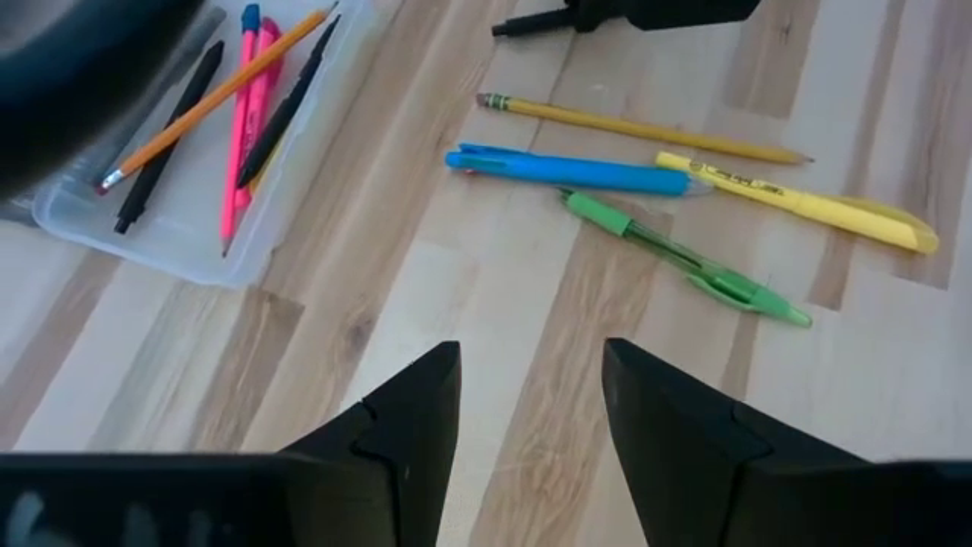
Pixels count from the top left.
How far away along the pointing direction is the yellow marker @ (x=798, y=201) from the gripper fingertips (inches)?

6.1 in along the approach axis.

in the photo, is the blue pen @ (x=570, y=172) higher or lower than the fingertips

In the photo, the blue pen @ (x=570, y=172) appears higher than the fingertips.

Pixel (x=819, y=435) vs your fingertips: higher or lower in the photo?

In the photo, pixel (x=819, y=435) appears lower than the fingertips.

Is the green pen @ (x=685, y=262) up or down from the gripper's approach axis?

It's down.

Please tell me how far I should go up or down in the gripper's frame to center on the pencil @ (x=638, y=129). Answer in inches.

It's 1.6 in up in the gripper's frame.

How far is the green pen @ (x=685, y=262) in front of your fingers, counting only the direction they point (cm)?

Roughly 14.4 cm ahead of the tips.

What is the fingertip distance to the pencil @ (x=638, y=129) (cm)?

About 21.2 cm.

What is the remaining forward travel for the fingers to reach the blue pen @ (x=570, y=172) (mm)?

178 mm in the pointing direction.

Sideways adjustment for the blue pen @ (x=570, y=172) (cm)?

Approximately 3.4 cm to the right.

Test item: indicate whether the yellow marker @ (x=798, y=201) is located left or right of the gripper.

Looks like right.

